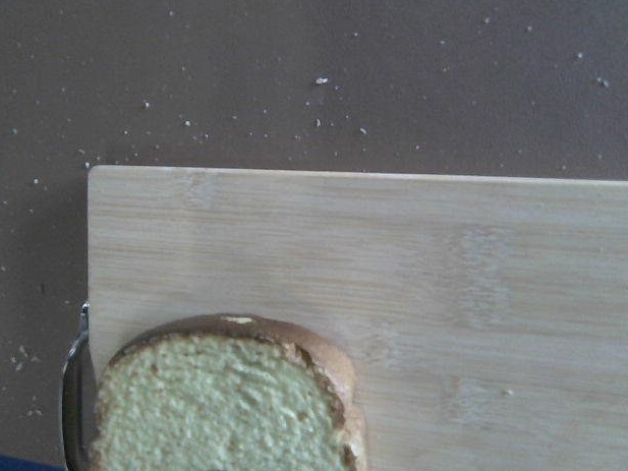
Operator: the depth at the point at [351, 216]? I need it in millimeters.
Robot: about 182 mm
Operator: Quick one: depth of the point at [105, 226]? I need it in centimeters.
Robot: about 20.4 cm
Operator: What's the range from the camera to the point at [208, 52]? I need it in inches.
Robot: about 8.0 in
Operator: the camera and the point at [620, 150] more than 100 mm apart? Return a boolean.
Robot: true
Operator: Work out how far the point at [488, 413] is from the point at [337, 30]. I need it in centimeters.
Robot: about 16.1 cm
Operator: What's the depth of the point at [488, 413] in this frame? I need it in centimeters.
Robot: about 17.8 cm
